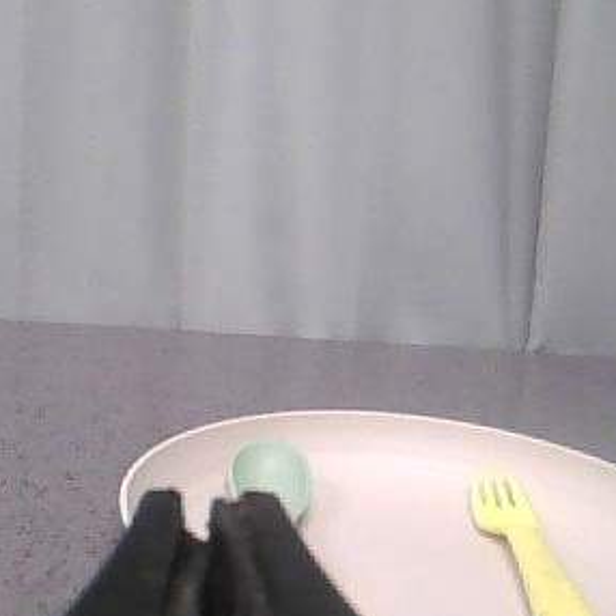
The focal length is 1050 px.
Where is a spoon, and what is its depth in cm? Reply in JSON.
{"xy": [272, 468], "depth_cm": 45.7}
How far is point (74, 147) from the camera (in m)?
0.764
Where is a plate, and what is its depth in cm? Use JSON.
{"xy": [390, 533], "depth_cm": 43.8}
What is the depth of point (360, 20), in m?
0.740
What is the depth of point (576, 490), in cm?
46.0
